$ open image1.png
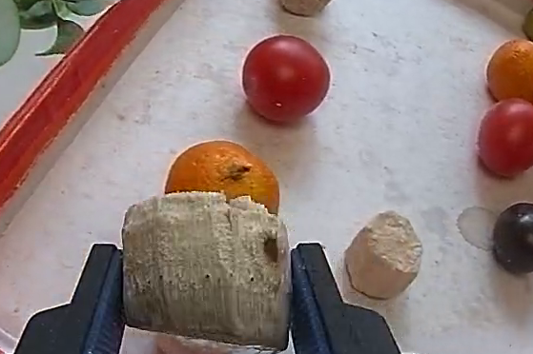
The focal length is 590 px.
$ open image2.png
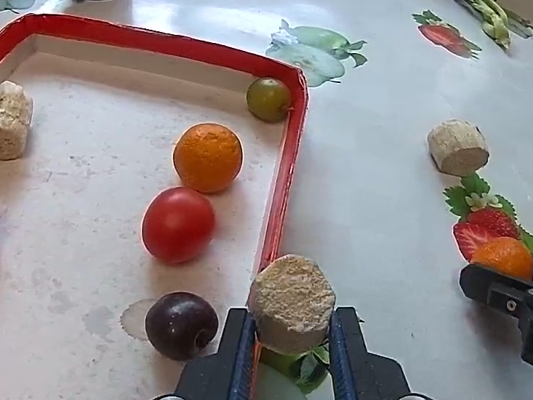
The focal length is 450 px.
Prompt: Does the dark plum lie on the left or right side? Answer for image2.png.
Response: Left.

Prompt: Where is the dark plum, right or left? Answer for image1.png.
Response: Right.

